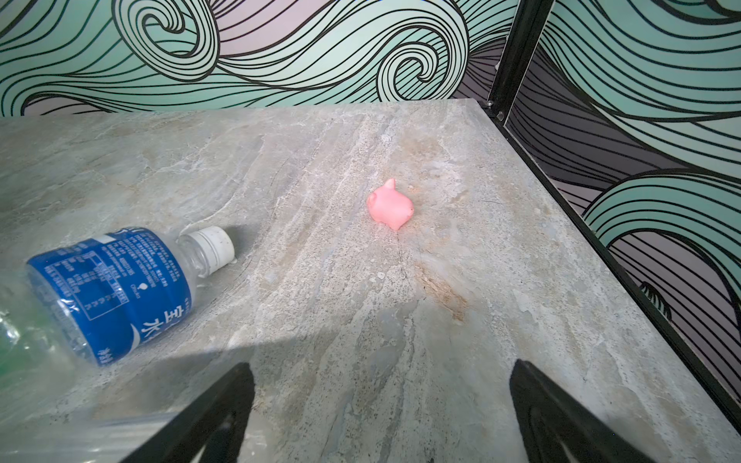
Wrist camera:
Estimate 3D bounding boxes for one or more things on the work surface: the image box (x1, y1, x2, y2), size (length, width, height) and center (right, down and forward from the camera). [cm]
1. pink pig toy: [367, 178, 414, 231], [3.6, 3.0, 2.7], [1.8, -1.6, 23.4] cm

